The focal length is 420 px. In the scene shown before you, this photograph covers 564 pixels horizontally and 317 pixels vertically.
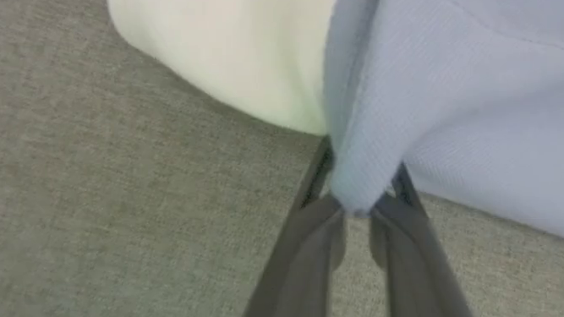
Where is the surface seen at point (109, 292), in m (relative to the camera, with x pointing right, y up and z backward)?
(-0.051, -0.040, -0.136)

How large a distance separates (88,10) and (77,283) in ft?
0.271

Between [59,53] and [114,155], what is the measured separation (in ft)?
0.113

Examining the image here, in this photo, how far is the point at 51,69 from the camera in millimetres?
131

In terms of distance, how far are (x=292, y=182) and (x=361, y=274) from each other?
40 millimetres

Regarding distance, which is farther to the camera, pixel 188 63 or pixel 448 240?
pixel 448 240

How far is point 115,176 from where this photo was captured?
5.28 inches

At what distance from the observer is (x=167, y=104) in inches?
5.31

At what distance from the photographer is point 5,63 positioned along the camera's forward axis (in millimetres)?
129

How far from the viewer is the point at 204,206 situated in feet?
0.452

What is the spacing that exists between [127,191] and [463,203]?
112 millimetres

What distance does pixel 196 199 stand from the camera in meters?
0.138

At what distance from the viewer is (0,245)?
0.432 feet

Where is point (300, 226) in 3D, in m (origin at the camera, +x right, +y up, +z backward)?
(0.004, -0.012, -0.079)

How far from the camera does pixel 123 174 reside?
0.134 m

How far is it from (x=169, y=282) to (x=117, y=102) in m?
0.058

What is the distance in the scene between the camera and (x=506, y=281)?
5.99 inches

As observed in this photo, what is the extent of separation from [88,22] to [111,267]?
0.075 m

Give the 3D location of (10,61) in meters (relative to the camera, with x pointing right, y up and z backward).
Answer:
(-0.080, 0.029, -0.129)
